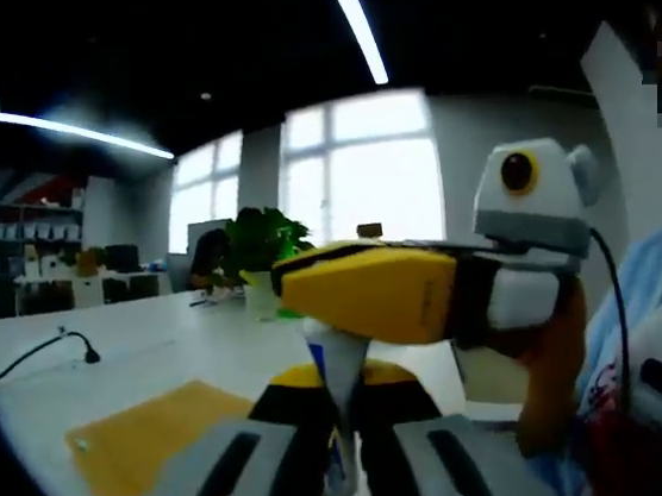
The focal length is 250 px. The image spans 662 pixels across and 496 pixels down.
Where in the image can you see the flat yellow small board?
[154, 437]

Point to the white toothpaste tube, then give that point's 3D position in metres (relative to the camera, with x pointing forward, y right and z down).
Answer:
(336, 377), at (0.080, 0.001, 0.046)

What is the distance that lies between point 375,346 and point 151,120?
13.394 ft

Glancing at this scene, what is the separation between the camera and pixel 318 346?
79 mm

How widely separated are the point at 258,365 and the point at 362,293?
1.284ft

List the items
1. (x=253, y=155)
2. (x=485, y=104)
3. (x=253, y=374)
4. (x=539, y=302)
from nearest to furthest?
1. (x=539, y=302)
2. (x=253, y=374)
3. (x=485, y=104)
4. (x=253, y=155)

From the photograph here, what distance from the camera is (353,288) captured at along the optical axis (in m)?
0.06

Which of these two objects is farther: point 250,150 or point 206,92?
point 250,150

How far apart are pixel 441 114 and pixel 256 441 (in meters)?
2.75

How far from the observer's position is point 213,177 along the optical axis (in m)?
3.24

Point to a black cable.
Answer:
(41, 347)

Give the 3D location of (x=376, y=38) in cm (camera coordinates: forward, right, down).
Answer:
(140.1, 32.7, -163.5)

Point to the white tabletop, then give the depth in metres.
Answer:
(160,353), 0.373 metres

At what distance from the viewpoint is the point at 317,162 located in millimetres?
2645

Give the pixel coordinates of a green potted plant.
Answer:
(255, 246)

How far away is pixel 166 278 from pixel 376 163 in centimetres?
279.0

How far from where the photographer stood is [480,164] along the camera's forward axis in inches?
77.92

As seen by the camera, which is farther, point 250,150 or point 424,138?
point 250,150

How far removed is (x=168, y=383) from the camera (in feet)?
0.90

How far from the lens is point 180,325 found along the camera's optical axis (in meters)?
0.57

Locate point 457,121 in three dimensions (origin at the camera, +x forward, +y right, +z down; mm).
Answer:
(2046, 1264, -1287)

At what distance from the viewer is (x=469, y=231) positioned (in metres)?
2.04
